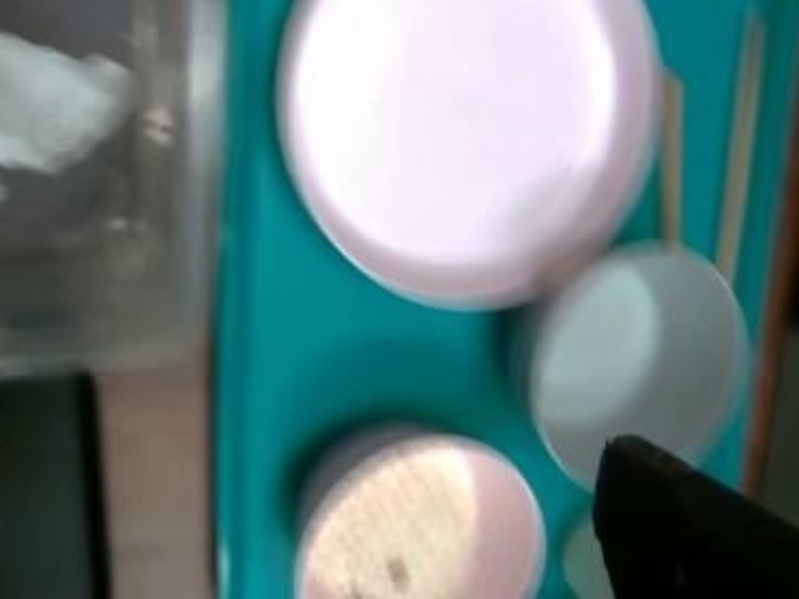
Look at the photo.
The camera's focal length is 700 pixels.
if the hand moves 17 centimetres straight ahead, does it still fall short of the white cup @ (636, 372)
yes
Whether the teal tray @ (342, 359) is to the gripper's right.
yes
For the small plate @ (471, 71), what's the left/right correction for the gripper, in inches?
3.2 inches right
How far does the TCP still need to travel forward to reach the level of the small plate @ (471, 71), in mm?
257 millimetres
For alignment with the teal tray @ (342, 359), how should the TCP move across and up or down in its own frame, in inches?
0.9 inches right, then 5.5 inches down
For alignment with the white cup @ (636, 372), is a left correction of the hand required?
no
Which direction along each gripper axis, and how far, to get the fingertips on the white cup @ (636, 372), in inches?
7.4 inches right, then 6.9 inches down, then 9.3 inches forward
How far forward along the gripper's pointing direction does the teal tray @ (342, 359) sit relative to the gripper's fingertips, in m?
0.202 metres
